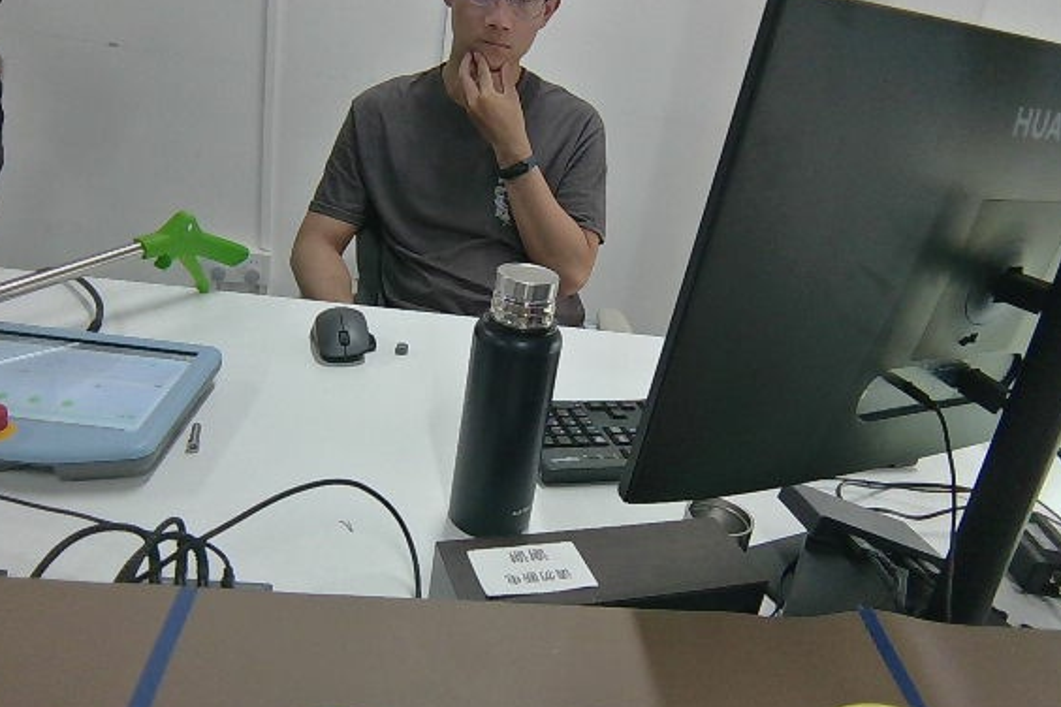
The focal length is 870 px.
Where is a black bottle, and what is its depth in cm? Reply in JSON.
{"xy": [518, 341], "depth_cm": 65.7}
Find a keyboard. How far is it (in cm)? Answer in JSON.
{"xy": [589, 433], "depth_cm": 88.2}
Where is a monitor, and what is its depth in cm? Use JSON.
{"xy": [915, 166], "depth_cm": 51.6}
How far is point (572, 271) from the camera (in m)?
1.467
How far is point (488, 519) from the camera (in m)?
0.716
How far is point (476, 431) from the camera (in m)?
0.689
